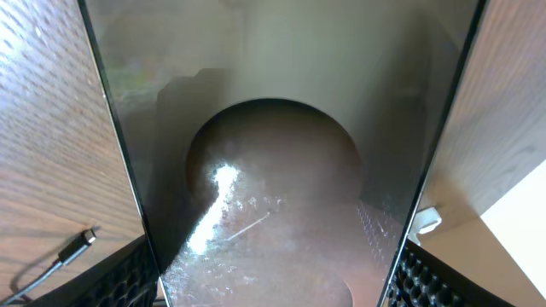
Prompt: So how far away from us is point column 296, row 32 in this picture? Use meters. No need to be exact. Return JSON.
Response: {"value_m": 0.06}

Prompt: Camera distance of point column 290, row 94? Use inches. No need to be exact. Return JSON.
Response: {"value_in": 3}

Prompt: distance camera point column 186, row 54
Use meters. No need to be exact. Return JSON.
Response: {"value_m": 0.06}

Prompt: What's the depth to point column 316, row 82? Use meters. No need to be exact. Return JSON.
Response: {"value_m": 0.07}

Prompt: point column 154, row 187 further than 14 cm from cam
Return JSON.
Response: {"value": false}

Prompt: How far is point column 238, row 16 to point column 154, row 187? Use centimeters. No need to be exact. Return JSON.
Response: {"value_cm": 5}

